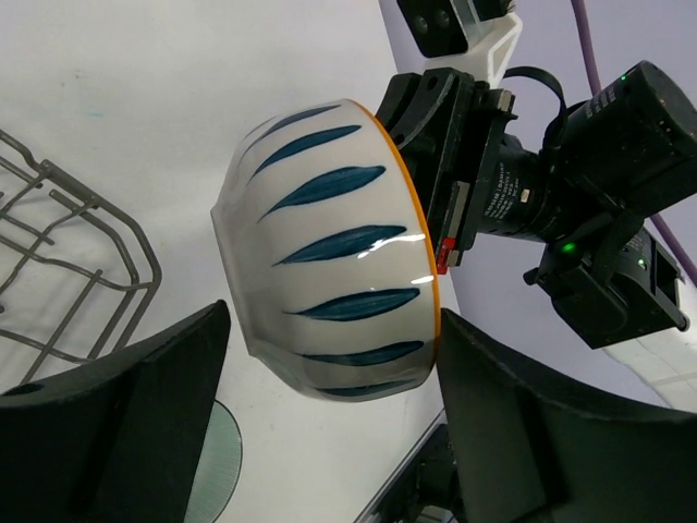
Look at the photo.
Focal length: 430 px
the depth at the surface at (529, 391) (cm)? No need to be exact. 8 cm from the camera.
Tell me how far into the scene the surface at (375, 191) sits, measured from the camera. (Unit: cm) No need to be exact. Roughly 12 cm from the viewpoint.
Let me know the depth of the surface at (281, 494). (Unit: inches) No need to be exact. About 18 in from the camera.
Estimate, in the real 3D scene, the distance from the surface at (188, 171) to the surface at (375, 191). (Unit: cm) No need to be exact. The distance is about 35 cm.
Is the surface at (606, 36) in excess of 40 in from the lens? no
